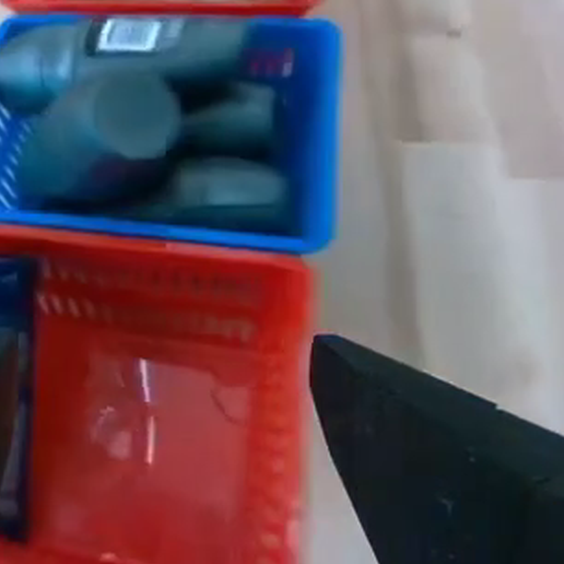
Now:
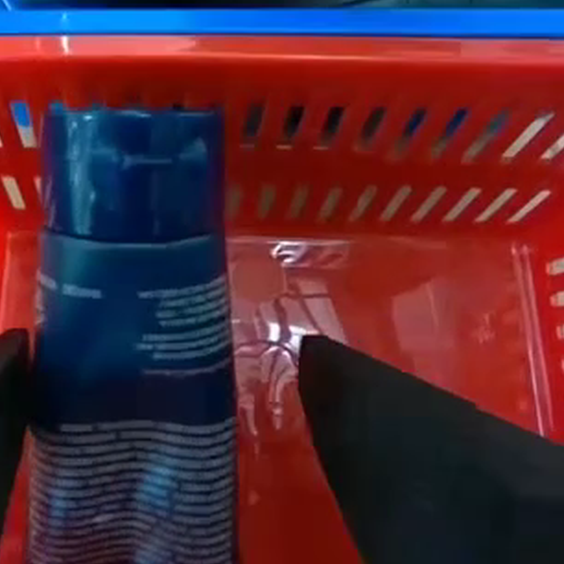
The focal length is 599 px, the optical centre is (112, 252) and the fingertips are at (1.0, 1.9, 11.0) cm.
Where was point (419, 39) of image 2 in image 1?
[148, 237]
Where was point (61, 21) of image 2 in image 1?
[7, 214]
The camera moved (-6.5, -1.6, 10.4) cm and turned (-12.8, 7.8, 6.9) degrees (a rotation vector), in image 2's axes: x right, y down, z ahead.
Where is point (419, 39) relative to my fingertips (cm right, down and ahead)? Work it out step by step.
In image 1: (148, 237)
Lens distortion: small
Corrected for the turn = (148, 237) rotated by (12.8, -7.8, -6.9) degrees = (56, 101)
Parallax in x = 56 - 419 = -363 px
Pixels from centre = 56 - 112 = -56 px
Depth = (focal length * move right - pixels from centre * move ahead) / parallax = (599 * (-6.5) - (-56) * 10.4) / (-363) = (-3893.5 - (-582.4)) / (-363) = -3311.1 / (-363) = 9.1 cm
Right of the camera = (x - centre x) * depth / focal length = (419 - 112) * 9.1 / 599 = 4.7 cm
Down from the camera = (y - centre y) * depth / focal length = (39 - 252) * 9.1 / 599 = -3.2 cm
Offset = (right, down, depth) - fingertips = (4.7, -3.2, 9.1) - (1.0, 1.9, 11.0) = (3.7, -5.1, -1.9) cm
Would the fingertips close on that exact spot? no
